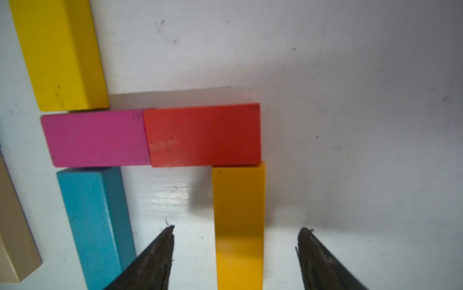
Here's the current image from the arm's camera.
Measure the width of the magenta block at (90, 139) from the image. Roughly is fine.
About 3 centimetres.
How far does the magenta block at (90, 139) lie from the point of view of this shot? Roughly is fine.
About 9 centimetres.
The red block at (196, 136) length? Roughly is fine.
About 6 centimetres.
